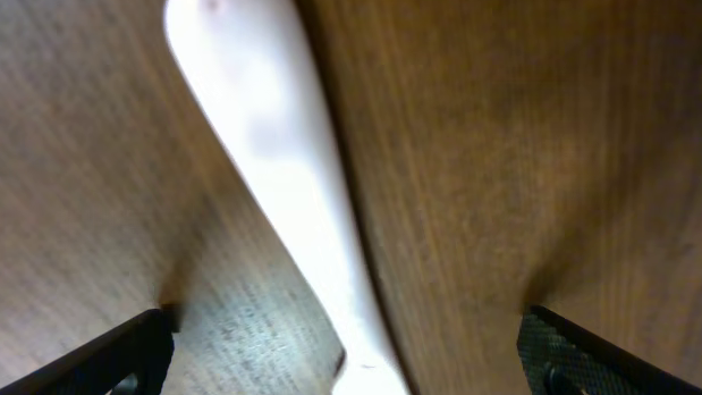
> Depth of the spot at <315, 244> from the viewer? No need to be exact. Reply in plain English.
Estimated at 8 centimetres.
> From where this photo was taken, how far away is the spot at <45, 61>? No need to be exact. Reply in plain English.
Roughly 7 centimetres from the viewpoint.
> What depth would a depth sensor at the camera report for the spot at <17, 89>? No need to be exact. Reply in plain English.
I'd estimate 7 centimetres.
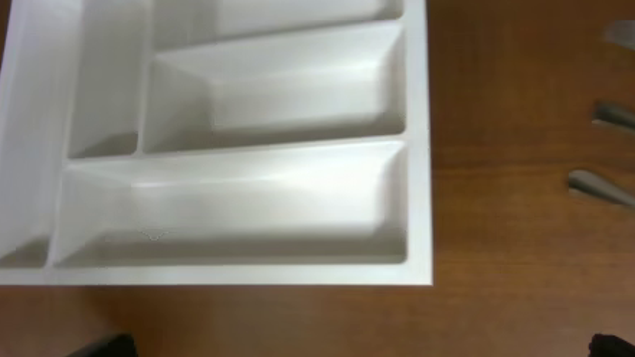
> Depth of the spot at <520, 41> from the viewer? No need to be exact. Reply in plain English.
Estimated at 40 centimetres.
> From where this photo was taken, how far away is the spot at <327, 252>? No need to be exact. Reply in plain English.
Roughly 41 centimetres from the viewpoint.
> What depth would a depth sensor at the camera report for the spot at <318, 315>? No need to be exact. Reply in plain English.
I'd estimate 40 centimetres.
